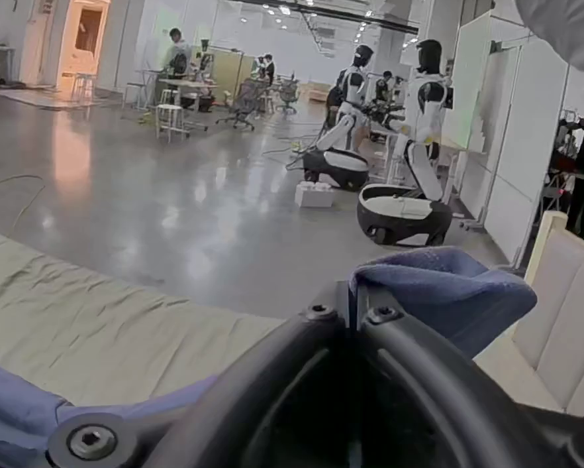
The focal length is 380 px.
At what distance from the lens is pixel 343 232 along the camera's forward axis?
2.96m

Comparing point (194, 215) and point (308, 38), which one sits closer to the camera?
point (194, 215)

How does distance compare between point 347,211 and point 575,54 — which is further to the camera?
point 347,211

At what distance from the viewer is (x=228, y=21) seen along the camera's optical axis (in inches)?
253.95

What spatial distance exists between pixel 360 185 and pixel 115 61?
17.702 feet

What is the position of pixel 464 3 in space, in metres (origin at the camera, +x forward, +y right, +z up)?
(4.627, 2.669, 3.505)

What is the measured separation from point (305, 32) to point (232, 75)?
1654 mm

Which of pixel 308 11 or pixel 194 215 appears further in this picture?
pixel 308 11

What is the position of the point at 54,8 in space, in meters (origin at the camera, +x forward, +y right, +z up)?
(5.795, -5.091, 4.028)

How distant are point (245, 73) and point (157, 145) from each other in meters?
2.70

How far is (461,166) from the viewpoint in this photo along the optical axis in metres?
3.96

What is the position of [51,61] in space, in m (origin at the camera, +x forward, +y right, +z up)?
(6.137, -5.029, 3.007)

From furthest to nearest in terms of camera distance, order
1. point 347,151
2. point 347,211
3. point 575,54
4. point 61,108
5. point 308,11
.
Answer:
point 308,11 → point 61,108 → point 347,151 → point 347,211 → point 575,54

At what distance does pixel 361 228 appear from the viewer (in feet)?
9.92

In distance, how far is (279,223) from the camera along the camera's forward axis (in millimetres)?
2973

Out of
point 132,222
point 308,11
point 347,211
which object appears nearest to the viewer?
point 132,222

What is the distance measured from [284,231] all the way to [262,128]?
417.9cm

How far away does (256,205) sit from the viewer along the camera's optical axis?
3281mm

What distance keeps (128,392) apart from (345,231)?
2.42 m

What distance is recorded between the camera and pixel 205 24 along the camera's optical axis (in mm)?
6549

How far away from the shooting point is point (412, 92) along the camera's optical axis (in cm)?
248.6

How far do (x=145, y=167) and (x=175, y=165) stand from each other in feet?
1.17

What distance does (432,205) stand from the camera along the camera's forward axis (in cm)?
269.3
